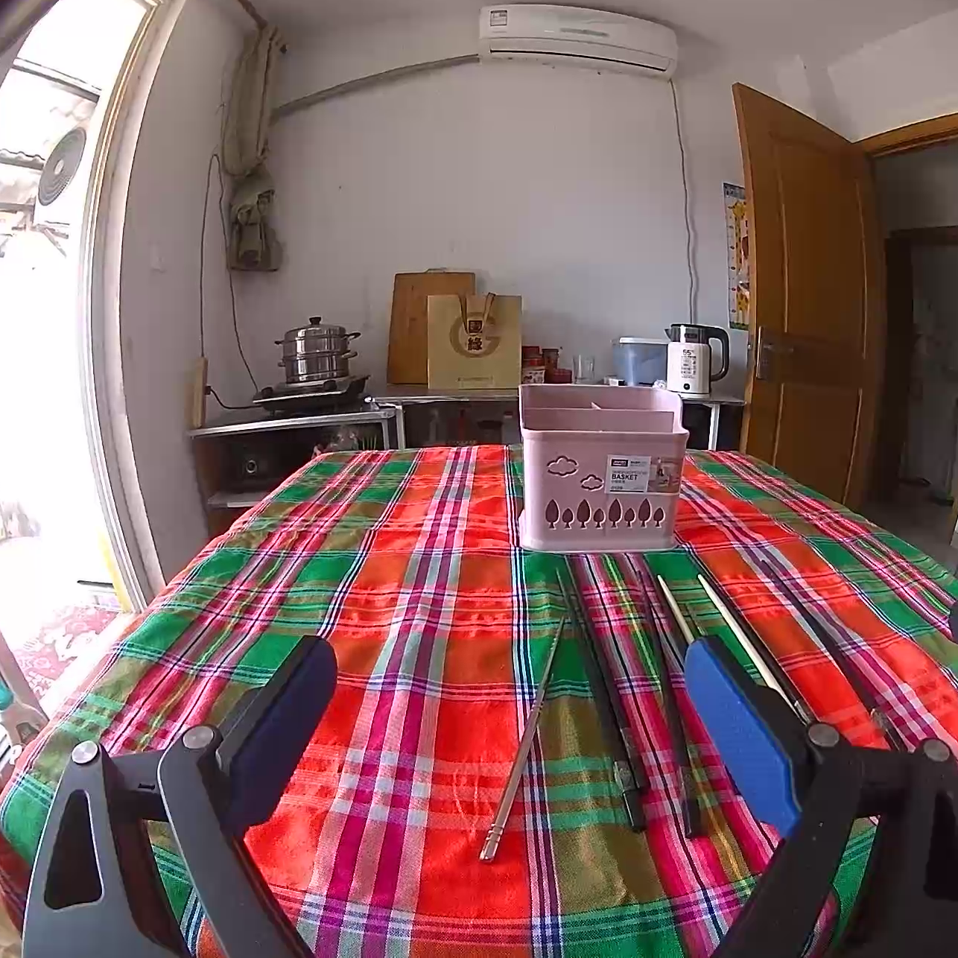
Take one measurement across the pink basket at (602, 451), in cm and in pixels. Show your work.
Actual size ~ 14.0 cm
Opposite edges: (524, 468), (681, 468)
Size in pixels = 681 - 524 = 157 px
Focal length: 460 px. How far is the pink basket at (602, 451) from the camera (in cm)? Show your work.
Distance from the camera = focal length * actual size / size in pixels = 460 * 14.0 / 157 = 41.0 cm
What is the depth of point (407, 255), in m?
1.56
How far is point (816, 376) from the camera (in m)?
1.39
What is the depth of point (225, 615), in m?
0.30
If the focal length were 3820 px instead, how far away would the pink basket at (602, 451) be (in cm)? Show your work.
Distance from the camera = focal length * actual size / size in pixels = 3820 * 14.0 / 157 = 340.6 cm
